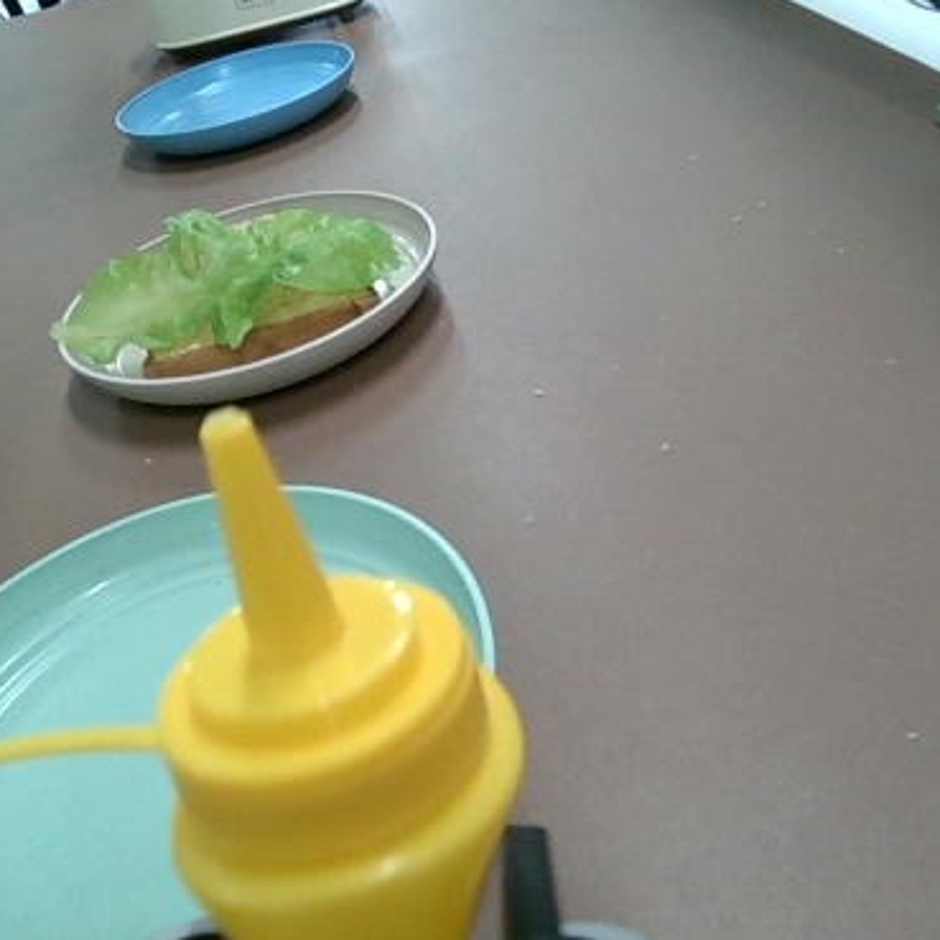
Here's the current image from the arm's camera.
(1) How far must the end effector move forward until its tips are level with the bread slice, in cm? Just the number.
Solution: 32.2
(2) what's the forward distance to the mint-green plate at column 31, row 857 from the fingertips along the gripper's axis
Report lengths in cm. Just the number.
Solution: 11.0
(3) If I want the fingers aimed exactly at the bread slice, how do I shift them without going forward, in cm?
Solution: left by 6.9, up by 12.3
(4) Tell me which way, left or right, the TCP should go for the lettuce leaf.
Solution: left
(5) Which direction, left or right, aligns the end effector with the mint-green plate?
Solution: left
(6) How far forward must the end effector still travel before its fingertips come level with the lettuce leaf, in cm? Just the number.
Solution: 33.8
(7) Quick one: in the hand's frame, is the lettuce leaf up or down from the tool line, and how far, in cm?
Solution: up by 13.9
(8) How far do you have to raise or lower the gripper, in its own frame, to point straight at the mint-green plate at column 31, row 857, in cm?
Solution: down by 4.8
